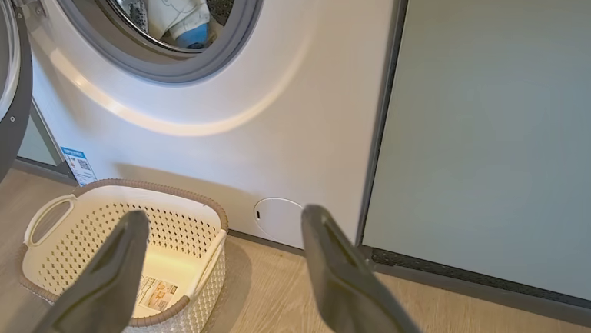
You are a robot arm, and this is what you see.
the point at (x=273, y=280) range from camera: 65 centimeters
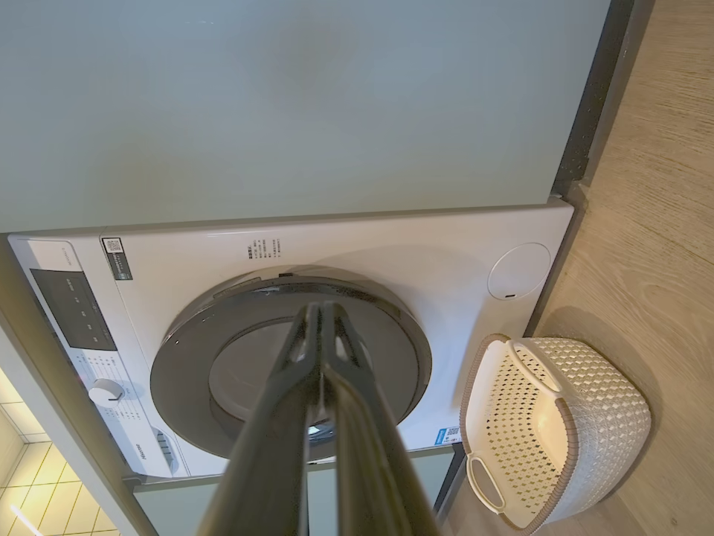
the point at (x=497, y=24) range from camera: 43 centimeters
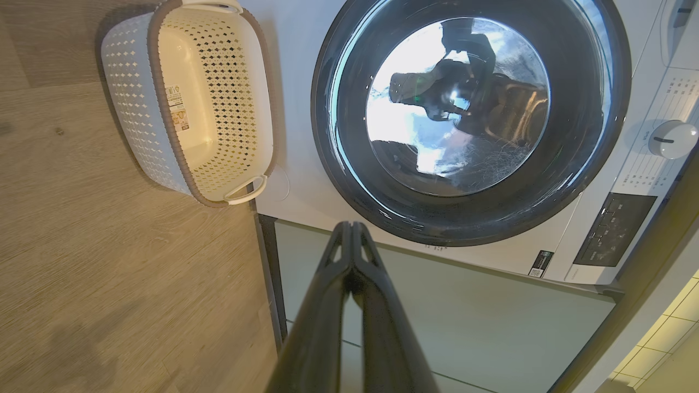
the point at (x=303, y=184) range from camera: 66 centimeters
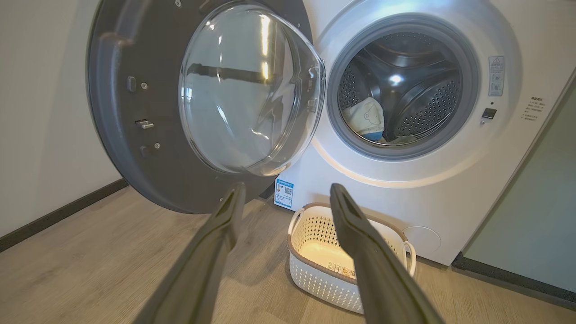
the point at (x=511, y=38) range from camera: 40 centimeters
